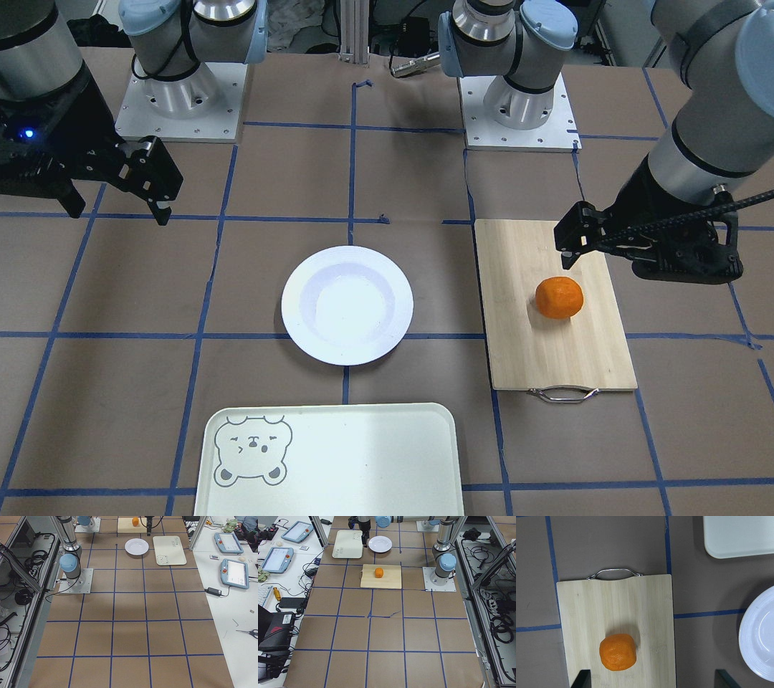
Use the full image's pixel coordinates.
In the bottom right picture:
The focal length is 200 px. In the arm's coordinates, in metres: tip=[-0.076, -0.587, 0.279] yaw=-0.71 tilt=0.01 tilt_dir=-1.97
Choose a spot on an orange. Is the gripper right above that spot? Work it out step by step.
Orange: at (618, 652)
Going straight down, the gripper lands at: (641, 612)
Gap right in the picture ≈ -0.046 m
Gap up in the picture ≈ -0.061 m
Picture right, in the arm's axes = (cos(yaw), sin(yaw)) = (cos(-0.71), sin(-0.71)) = (0.758, -0.652)
Picture up, in the arm's axes = (-sin(yaw), cos(yaw)) = (0.652, 0.758)
Move = gap right × picture right + gap up × picture up = -0.046 × (0.758, -0.652) + (-0.061) × (0.652, 0.758) = (-0.075, -0.016) m
Target = tip + move = (-0.076, -0.587) + (-0.075, -0.016) = (-0.151, -0.603) m
Distance to move = √((-0.075)² + (-0.016)²) = 0.077 m
Lined up (within 0.02 m)? 0.077 ≥ 0.02, so no
